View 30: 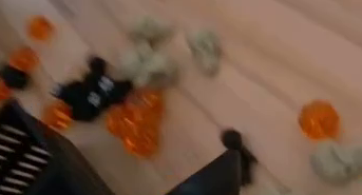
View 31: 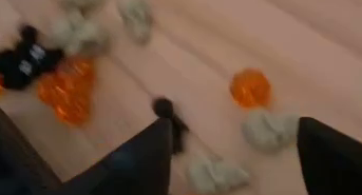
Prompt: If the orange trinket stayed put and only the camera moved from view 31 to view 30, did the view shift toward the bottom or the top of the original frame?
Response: The top.

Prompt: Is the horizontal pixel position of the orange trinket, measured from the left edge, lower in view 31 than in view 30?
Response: Yes.

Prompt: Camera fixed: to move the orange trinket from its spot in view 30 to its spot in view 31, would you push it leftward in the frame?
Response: Yes.

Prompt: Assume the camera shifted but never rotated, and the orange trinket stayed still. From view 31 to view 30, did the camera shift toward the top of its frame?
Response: Yes.

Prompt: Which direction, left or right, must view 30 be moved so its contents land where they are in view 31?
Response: Left.

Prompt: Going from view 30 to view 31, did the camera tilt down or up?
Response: Down.

